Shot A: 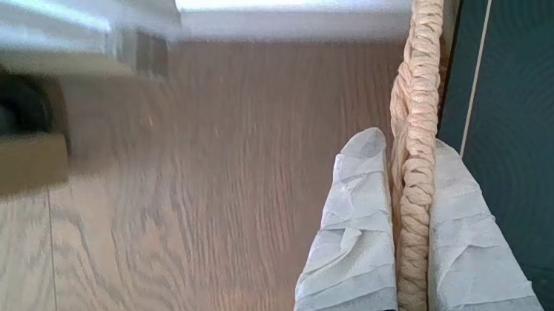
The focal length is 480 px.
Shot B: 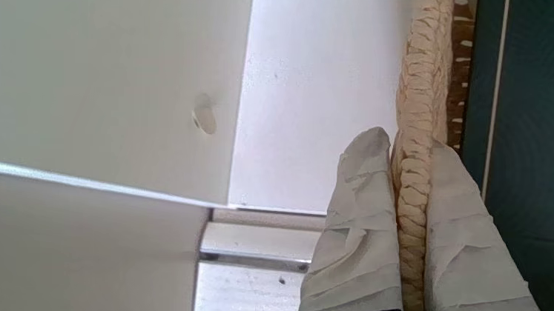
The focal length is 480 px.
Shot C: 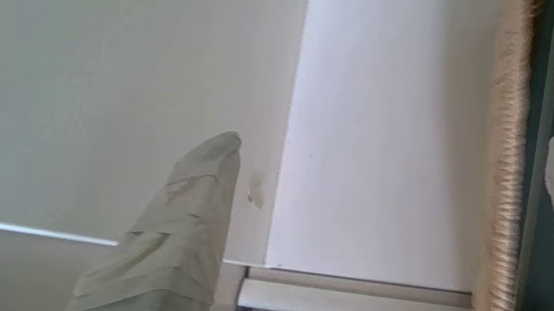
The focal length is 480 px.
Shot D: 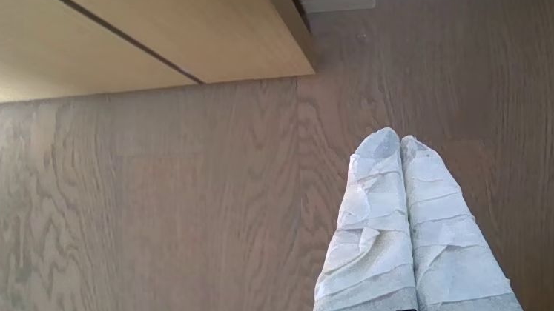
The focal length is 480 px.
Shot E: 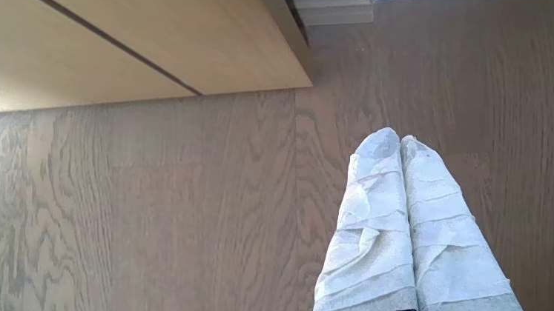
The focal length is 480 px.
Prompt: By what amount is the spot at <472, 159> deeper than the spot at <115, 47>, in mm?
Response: By about 116 mm.

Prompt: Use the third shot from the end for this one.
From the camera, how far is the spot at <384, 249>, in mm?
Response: Estimated at 319 mm.

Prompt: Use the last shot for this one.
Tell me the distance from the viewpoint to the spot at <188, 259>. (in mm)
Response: That's 673 mm.

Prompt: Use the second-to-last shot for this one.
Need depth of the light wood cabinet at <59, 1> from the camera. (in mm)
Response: 421 mm from the camera.

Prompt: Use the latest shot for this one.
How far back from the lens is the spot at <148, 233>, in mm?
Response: Close to 687 mm.

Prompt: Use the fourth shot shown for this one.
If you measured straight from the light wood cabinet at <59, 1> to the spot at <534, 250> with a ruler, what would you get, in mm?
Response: About 585 mm.

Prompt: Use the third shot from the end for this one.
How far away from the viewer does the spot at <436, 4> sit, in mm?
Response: The depth is 336 mm.

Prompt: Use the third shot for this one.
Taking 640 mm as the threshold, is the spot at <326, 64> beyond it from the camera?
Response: Nope

